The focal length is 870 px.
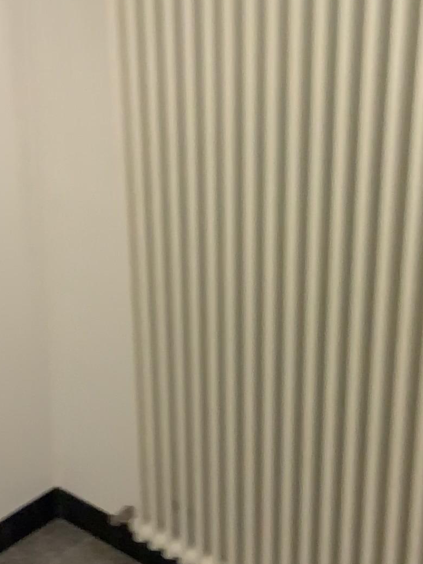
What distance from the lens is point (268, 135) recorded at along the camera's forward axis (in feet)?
4.78

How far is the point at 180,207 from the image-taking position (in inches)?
65.2

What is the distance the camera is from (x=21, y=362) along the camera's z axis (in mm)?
2197

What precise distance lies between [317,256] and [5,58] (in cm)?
92

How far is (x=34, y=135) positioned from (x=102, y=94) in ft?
0.91

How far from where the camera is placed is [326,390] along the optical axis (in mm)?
1547

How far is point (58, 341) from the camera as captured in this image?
7.18 ft

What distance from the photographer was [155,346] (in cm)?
182

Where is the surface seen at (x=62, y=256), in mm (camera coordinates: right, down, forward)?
(-351, -61, 2074)

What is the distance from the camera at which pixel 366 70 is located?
1.30m

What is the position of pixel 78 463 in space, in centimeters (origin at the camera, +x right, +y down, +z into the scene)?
(-34, 47, 228)

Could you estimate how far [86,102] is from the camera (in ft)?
6.07

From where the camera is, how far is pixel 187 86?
1.55 meters

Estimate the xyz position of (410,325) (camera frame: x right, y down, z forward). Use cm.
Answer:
(32, 7, 139)
